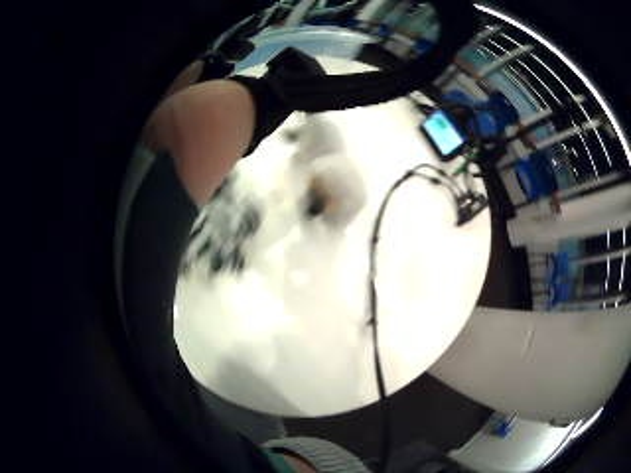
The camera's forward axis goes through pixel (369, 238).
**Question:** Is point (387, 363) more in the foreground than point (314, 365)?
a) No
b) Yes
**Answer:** a

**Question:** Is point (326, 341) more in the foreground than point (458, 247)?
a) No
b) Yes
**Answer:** b

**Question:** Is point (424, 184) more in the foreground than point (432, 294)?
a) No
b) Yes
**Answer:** a

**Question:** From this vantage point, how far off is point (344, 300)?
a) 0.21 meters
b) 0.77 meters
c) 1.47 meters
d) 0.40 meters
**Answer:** a

